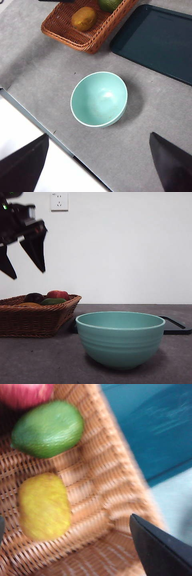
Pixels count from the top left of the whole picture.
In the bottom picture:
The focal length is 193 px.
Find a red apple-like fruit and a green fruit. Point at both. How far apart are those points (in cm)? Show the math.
Red apple-like fruit: pixel (20, 386), depth ~ 18.9 cm
Green fruit: pixel (48, 429), depth ~ 19.8 cm
Difference across the image ~ 4.7 cm
Depth difference = 19.8 - 18.9 = 0.9 cm
Total distance = sqrt(difference across the image**2 + depth difference**2) = sqrt(4.7**2 + 0.9**2) = 4.8 cm
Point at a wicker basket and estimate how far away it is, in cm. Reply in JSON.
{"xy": [99, 478], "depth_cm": 23.7}
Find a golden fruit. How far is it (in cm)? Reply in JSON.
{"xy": [45, 506], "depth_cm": 18.8}
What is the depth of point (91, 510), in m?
0.24
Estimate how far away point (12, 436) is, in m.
0.21
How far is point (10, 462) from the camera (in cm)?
23.8
